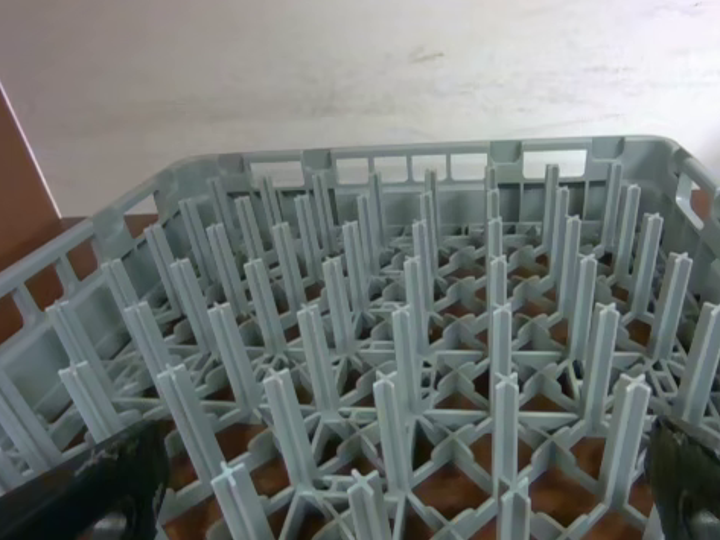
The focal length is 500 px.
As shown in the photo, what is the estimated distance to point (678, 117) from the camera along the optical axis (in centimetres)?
51.9

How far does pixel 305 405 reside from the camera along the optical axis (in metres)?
0.324

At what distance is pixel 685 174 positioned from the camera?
37.5 cm

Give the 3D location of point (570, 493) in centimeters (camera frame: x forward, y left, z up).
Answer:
(24.4, -10.8, -11.6)

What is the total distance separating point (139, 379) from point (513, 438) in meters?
0.272

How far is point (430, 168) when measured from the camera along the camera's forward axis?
53.7 centimetres

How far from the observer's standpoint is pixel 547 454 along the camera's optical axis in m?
0.258

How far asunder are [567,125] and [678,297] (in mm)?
324

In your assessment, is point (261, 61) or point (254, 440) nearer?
point (254, 440)

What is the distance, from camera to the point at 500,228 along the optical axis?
1.339ft

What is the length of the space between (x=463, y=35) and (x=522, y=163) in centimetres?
16.1

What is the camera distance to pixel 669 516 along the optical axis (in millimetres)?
82

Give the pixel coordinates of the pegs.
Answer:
(425, 330)

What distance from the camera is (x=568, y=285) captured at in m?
0.351

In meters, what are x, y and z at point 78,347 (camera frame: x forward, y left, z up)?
(0.367, 0.196, -0.054)

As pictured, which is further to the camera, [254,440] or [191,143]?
[191,143]

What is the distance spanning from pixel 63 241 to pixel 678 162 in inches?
19.27

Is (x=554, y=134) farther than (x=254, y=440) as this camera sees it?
Yes
